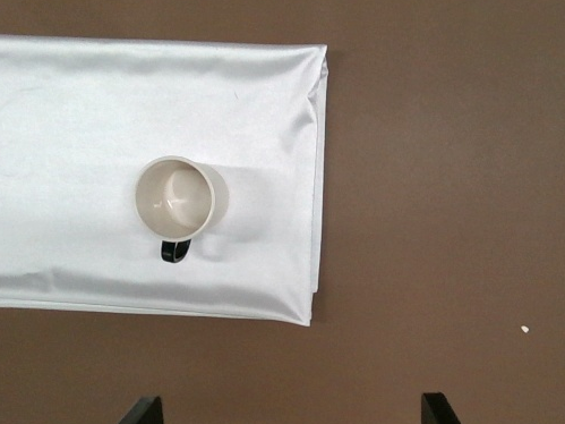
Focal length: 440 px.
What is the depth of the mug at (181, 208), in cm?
56.8
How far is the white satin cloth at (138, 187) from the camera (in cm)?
56.8
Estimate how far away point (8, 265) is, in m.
0.584
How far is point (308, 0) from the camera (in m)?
0.539
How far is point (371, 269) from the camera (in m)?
0.577
